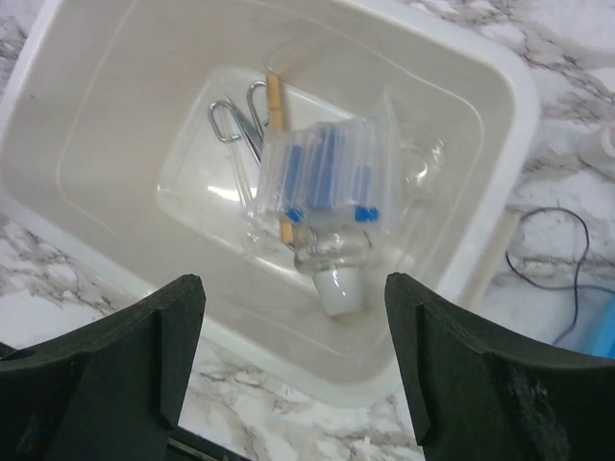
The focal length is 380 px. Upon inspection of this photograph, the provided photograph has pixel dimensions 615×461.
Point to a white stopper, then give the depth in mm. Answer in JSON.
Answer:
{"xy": [336, 275], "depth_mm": 333}

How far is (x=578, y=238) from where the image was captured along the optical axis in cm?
36.2

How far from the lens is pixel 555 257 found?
365mm

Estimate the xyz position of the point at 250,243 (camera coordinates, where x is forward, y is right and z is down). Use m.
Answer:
(0.416, -0.066, 0.012)

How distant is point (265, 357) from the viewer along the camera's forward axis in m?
0.23

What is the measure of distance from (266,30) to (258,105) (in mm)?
125

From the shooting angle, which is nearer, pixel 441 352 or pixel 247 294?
pixel 441 352

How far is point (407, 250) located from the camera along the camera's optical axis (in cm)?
38.8

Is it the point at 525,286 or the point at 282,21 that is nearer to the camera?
the point at 282,21

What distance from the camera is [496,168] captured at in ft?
0.69

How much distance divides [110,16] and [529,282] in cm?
44.0

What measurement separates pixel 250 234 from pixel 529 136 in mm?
286

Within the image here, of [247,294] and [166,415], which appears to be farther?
[247,294]

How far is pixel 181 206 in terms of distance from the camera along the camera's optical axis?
1.414 feet

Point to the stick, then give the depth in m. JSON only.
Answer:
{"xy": [276, 101], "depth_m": 0.392}

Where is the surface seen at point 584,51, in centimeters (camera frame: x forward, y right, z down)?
(36.6, 27.0, -17.8)

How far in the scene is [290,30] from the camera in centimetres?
27.9

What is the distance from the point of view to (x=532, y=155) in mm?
371

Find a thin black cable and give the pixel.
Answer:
(587, 241)

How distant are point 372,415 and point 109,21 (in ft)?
1.42
